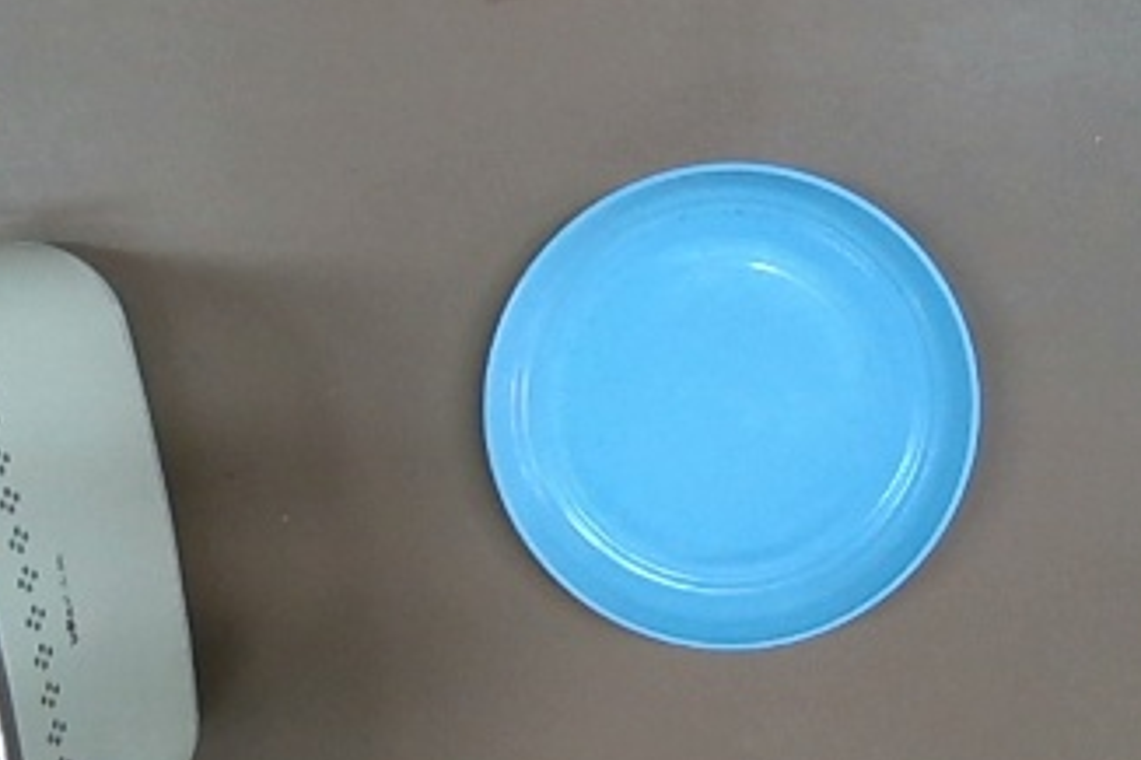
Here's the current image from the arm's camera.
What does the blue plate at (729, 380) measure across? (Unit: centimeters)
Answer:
19.8 centimeters
